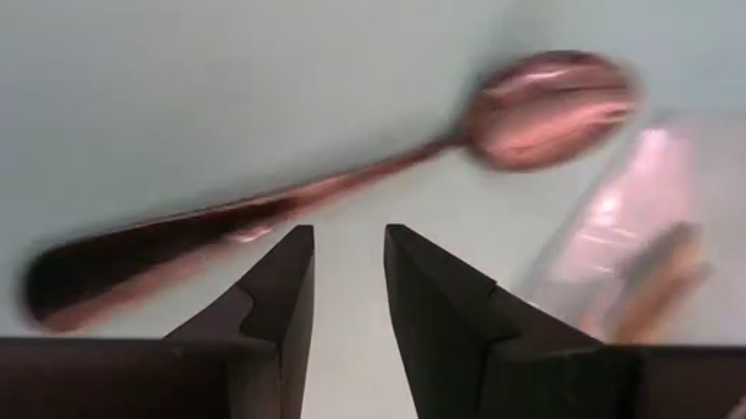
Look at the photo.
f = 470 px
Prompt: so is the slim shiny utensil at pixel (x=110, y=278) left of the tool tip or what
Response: Yes.

